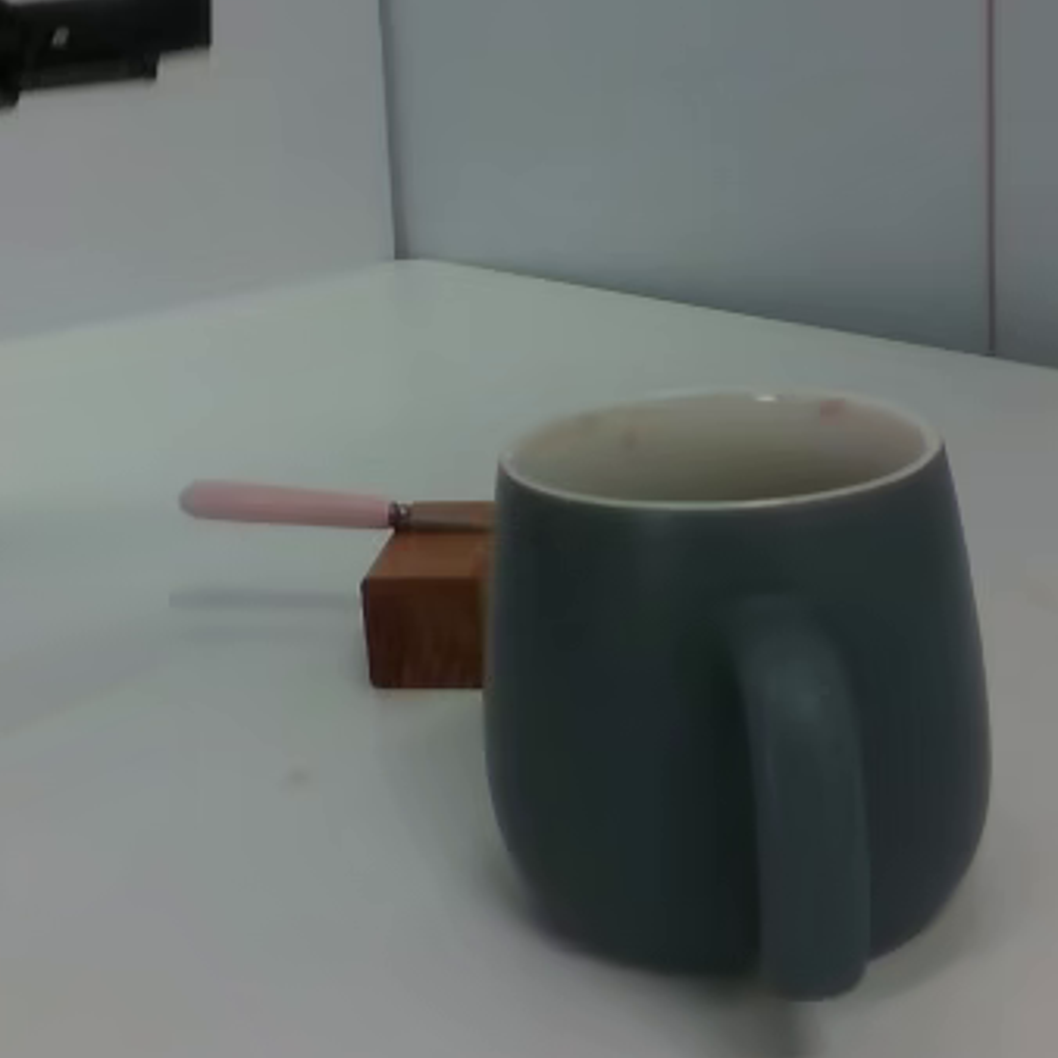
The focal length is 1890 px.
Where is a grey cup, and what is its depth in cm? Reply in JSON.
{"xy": [740, 705], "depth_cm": 30.1}
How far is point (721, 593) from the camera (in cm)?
30.3
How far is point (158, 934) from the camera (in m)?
0.37
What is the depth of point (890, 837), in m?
0.31
